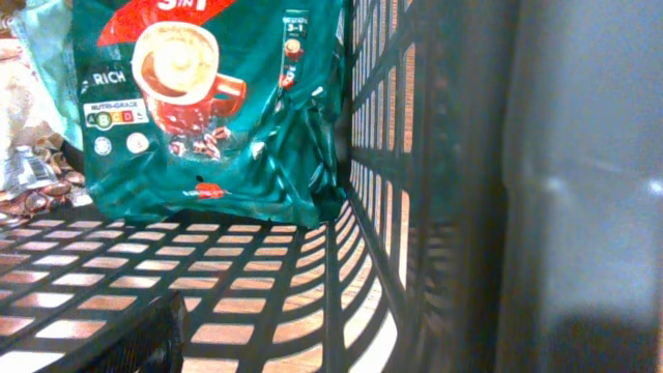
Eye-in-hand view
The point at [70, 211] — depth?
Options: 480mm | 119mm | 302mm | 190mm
302mm
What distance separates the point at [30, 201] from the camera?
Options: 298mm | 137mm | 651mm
298mm
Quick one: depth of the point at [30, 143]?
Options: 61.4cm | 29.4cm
29.4cm
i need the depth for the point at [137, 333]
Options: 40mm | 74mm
74mm
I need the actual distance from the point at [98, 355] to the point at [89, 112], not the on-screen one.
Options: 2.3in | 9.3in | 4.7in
9.3in
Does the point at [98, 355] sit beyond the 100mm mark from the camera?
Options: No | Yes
No
